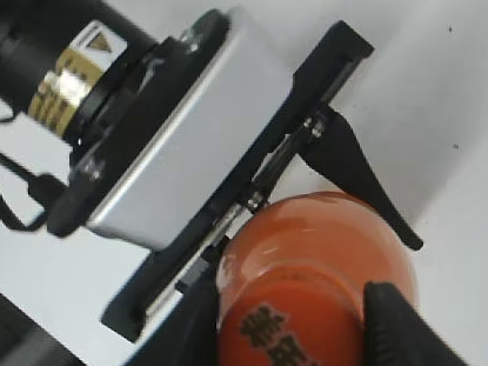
Q1. To make the bottle at pixel [271, 304]'s bounding box enclose the label at pixel [97, 46] as well, do you extend it on the left or right side?
A1. left

Q2. If the image were rotated 90 degrees counterclockwise, would the label at pixel [97, 46] be above or below the bottle at pixel [271, 304]?
A2. below

Q3. Assuming the bottle at pixel [271, 304] and the label at pixel [97, 46] were identical in real size, which would cover fewer pixels, the label at pixel [97, 46] or the bottle at pixel [271, 304]?
A3. the label

Q4. Turn the image a quarter turn counterclockwise. Which of the bottle at pixel [271, 304] or the label at pixel [97, 46] would then be further left?
A4. the label

